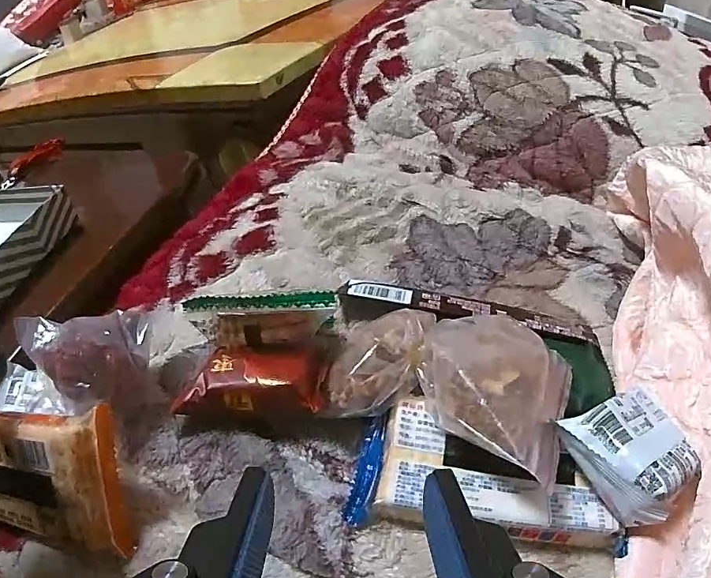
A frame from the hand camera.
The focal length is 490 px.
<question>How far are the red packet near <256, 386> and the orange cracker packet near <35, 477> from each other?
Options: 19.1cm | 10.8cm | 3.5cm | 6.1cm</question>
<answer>10.8cm</answer>
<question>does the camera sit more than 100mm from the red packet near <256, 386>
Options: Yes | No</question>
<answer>Yes</answer>
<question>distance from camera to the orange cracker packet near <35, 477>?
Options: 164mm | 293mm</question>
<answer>164mm</answer>
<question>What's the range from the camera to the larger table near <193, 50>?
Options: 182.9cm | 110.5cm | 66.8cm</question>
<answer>66.8cm</answer>
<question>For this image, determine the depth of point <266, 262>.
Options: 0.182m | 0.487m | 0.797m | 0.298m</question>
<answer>0.298m</answer>
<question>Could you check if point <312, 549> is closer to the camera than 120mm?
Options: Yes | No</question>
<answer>No</answer>
